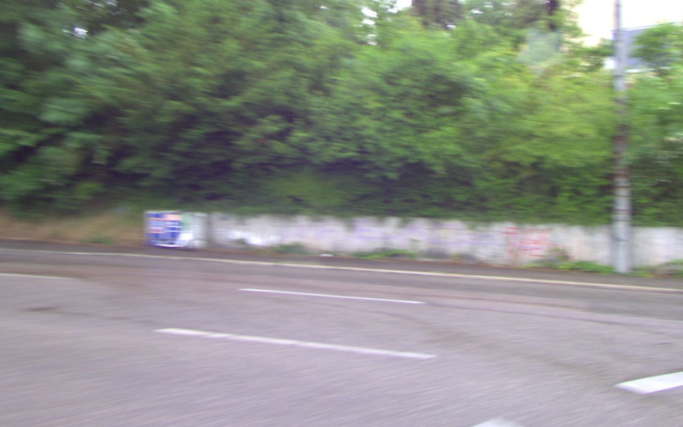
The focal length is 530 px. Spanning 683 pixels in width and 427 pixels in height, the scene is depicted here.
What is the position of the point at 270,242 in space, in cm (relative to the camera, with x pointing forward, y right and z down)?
(1592, -215, 83)

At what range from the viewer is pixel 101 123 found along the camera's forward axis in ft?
61.1

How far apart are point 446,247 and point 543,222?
8.33ft

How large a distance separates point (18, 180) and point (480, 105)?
14.1 metres

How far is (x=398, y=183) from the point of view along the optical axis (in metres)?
14.9

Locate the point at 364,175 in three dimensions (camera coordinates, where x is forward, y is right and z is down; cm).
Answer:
(1494, 62, -104)

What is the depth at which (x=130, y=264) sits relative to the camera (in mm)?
12139

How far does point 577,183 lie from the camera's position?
1414 centimetres

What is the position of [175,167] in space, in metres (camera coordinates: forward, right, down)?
(15.60, -4.96, -1.33)

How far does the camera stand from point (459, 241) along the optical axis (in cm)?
1471

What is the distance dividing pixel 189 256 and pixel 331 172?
4537 millimetres

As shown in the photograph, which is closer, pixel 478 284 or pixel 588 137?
pixel 478 284

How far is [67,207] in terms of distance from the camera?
17.0m

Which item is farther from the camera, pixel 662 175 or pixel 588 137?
pixel 588 137

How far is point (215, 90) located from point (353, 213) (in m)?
5.51

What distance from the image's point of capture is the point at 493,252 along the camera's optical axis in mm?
14431

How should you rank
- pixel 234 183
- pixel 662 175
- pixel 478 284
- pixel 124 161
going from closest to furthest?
1. pixel 478 284
2. pixel 662 175
3. pixel 234 183
4. pixel 124 161

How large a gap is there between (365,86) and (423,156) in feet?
8.46

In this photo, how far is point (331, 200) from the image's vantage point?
15367mm

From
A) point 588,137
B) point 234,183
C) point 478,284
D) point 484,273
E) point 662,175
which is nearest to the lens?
point 478,284

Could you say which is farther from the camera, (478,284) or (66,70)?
(66,70)

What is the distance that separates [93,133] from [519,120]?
14.1 metres

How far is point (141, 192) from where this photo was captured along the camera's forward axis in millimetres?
18112
